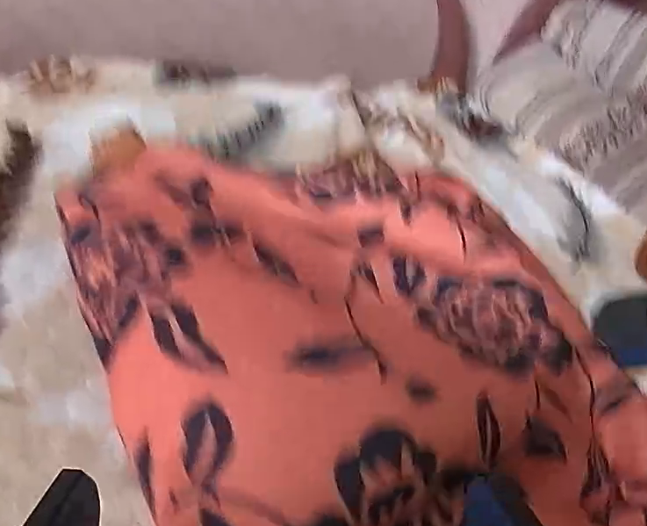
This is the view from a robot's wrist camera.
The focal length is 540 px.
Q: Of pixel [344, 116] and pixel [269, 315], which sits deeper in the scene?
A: Pixel [344, 116].
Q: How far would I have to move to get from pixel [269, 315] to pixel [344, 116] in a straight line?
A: 34.6 cm.
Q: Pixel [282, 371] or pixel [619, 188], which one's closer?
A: Pixel [282, 371].
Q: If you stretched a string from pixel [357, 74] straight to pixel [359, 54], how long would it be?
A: 2.6 cm.
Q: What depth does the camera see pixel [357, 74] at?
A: 67.1 cm.
